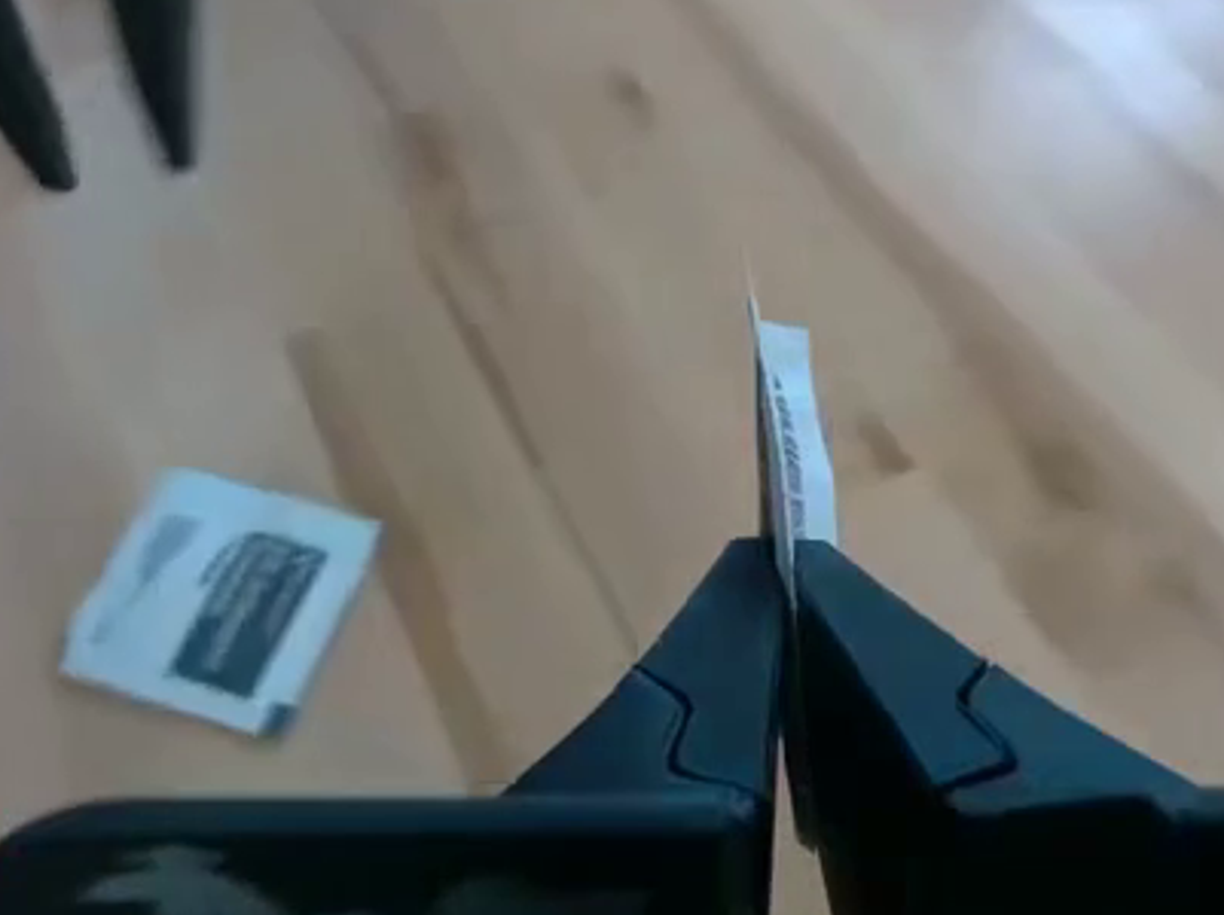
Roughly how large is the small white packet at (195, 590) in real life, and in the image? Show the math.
Real span ~ 5.7 cm
Opposite edges: (107, 561), (330, 635)
Span in the image = sqrt((330 - 107)**2 + (635 - 561)**2) = 235 px
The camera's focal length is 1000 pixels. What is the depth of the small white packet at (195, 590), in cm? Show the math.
Depth = focal length * real span / span in the image = 1000 * 5.7 / 235 = 24.3 cm
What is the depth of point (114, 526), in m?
0.236
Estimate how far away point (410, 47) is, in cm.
32.4
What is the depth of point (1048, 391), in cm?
27.2
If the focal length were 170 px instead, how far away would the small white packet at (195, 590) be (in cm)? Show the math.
Depth = focal length * real span / span in the image = 170 * 5.7 / 235 = 4.1 cm
